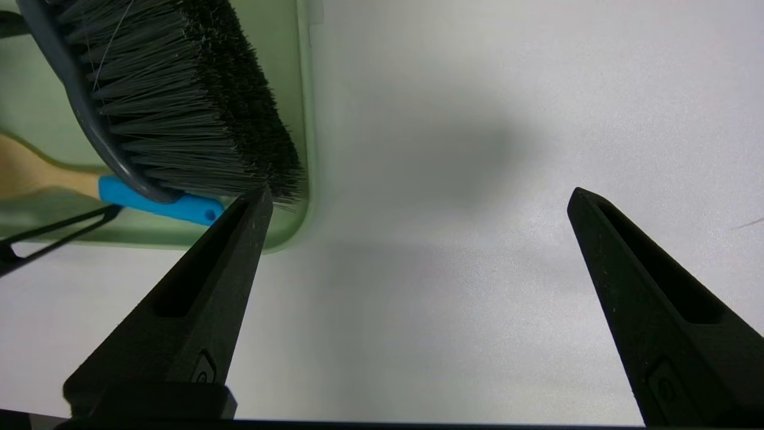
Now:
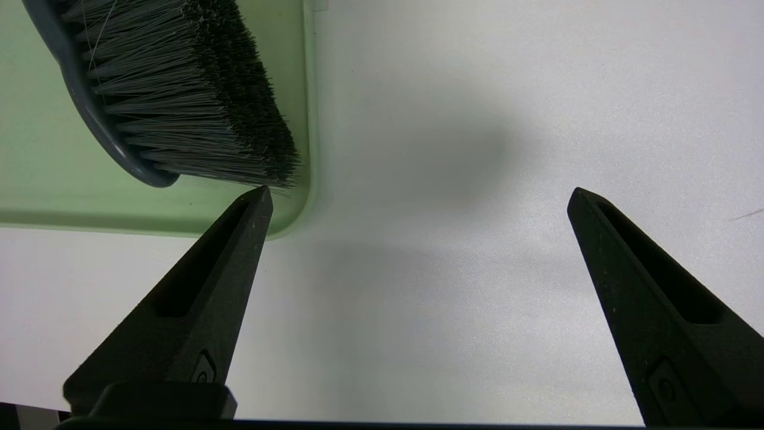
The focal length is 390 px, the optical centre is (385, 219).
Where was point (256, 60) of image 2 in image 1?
[259, 74]
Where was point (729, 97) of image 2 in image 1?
[730, 106]
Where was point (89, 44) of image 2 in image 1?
[93, 65]
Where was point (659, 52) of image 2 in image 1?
[659, 62]
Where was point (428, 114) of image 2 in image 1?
[430, 127]
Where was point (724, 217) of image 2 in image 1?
[727, 225]
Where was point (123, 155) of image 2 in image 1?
[128, 173]
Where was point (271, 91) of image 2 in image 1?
[273, 105]
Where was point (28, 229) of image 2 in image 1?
[34, 243]
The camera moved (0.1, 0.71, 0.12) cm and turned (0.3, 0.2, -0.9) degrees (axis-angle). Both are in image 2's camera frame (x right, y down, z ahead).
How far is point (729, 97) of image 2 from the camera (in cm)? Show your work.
Same point in image 1: (730, 106)
Lens distortion: small
With the camera's turn undone = (730, 106) rotated by (-0.3, -0.2, 0.9) degrees = (729, 114)
Shift in y = 114 - 97 = 17 px
Pixels from centre = 114 - 219 = -105 px
Depth = (focal length * move down - pixels from centre * move ahead) / shift = (390 * 0.71 - (-105) * 0.12) / 17 = (276.9 - (-12.6)) / 17 = 289.5 / 17 = 17.0 cm
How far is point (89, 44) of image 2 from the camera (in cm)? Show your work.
Same point in image 1: (93, 65)
Lens distortion: small
With the camera's turn undone = (93, 65) rotated by (-0.3, -0.2, 0.9) degrees = (94, 62)
Shift in y = 62 - 44 = 18 px
Pixels from centre = 62 - 219 = -157 px
Depth = (focal length * move down - pixels from centre * move ahead) / shift = (390 * 0.71 - (-157) * 0.12) / 18 = (276.9 - (-18.84)) / 18 = 295.74 / 18 = 16.4 cm
